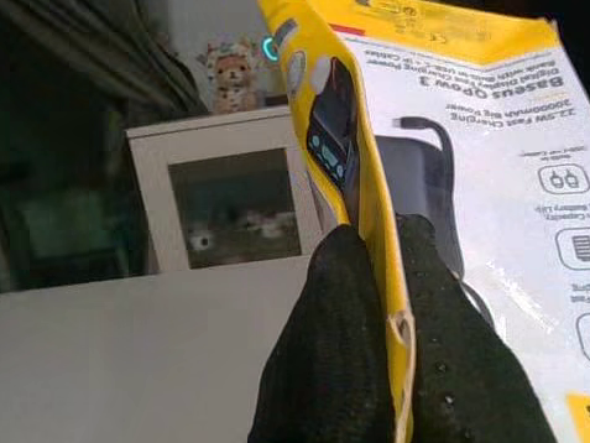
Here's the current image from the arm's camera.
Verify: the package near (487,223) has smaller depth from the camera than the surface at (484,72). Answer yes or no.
yes

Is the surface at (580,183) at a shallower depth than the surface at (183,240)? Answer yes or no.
yes

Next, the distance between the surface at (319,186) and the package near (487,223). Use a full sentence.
The actual distance between the surface at (319,186) and the package near (487,223) is close to 4.7 centimetres.

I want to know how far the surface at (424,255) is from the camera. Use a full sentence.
The distance between the lens and the surface at (424,255) is 7.5 centimetres.

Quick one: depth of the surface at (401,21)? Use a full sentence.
The camera sees the surface at (401,21) at a depth of 18.0 centimetres.

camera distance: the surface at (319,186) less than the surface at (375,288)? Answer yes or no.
no

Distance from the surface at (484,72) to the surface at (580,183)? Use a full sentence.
The real-world distance between the surface at (580,183) and the surface at (484,72) is approximately 5.8 centimetres.

